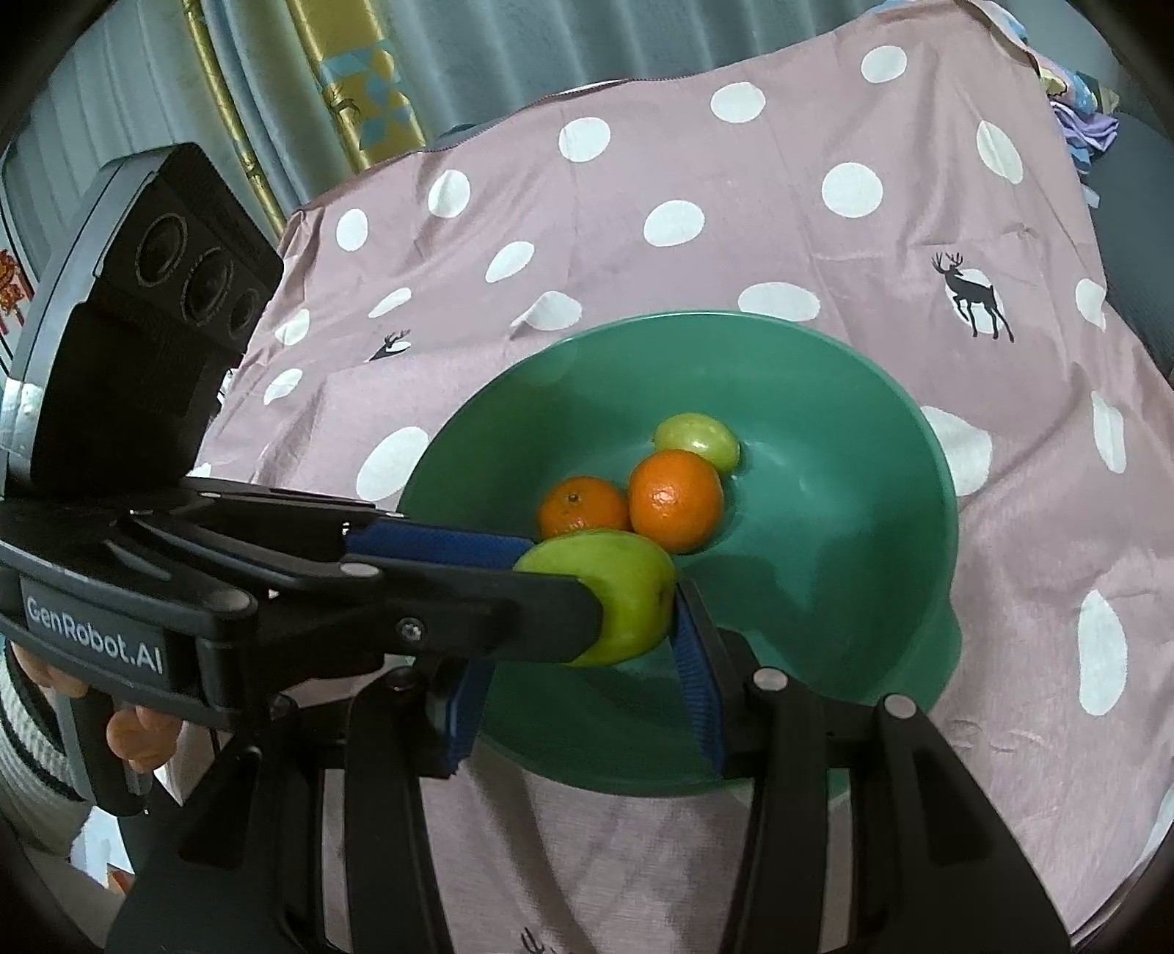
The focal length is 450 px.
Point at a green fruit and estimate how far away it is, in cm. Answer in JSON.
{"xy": [629, 574], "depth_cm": 10.0}
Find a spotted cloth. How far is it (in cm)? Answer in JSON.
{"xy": [894, 200], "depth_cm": 30.0}
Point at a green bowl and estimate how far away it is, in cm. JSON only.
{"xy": [829, 561], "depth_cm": 17.8}
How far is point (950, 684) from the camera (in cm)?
13.0
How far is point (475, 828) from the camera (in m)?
0.130
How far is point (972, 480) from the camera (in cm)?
18.6
